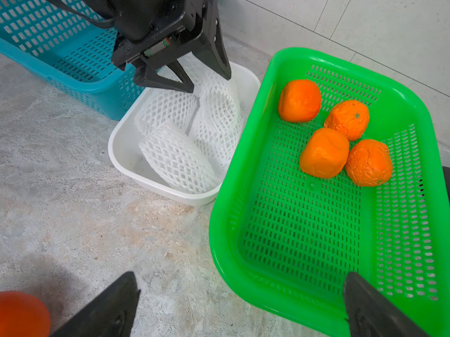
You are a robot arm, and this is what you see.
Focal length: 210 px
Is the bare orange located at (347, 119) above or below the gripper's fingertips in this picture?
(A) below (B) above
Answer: B
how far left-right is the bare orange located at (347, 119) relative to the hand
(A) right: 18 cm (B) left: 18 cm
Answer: A
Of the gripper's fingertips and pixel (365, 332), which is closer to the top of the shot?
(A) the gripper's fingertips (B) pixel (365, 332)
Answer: A
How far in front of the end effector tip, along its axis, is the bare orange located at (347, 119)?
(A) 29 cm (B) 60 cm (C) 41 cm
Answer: A
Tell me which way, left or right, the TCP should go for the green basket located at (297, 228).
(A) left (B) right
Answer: B
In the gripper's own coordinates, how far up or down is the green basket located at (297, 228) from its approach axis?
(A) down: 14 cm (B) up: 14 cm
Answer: A
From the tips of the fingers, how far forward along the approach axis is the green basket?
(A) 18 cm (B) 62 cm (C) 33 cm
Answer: A
